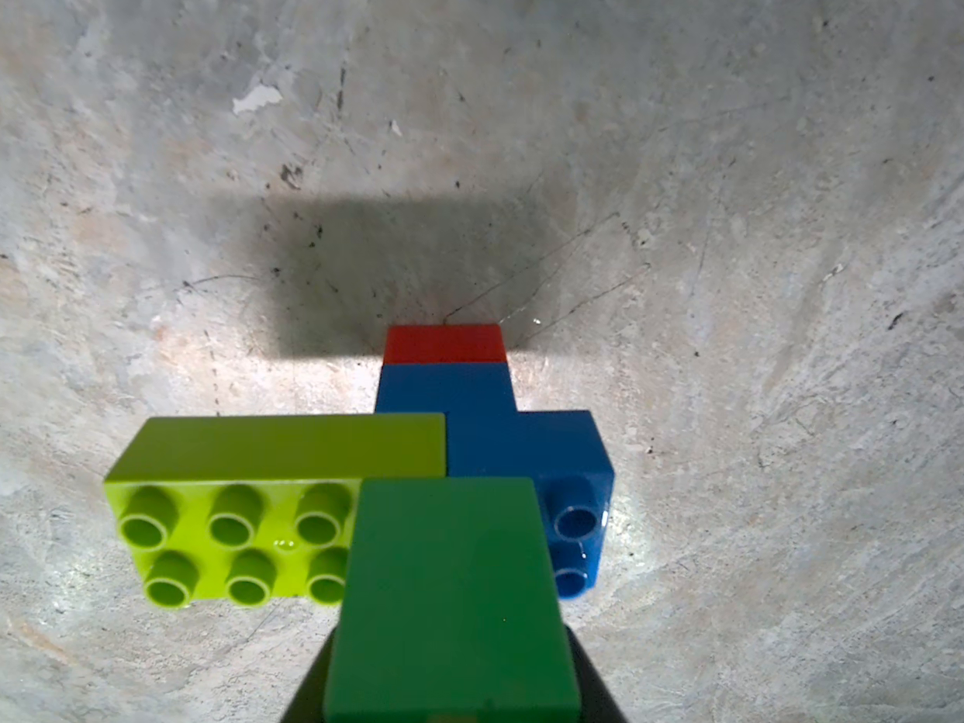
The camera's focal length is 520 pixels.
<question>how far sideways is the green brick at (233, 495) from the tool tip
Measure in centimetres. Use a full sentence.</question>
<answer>Seen from the wrist camera, the green brick at (233, 495) is offset from the fingertips by 3.8 cm to the left.</answer>
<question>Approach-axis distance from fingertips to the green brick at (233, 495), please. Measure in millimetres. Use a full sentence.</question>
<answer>Moving straight along its axis, the tool tip reaches the level of the green brick at (233, 495) after 12 mm.</answer>
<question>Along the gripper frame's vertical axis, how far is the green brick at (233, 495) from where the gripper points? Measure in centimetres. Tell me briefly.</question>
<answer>You'd move 2.4 cm up.</answer>
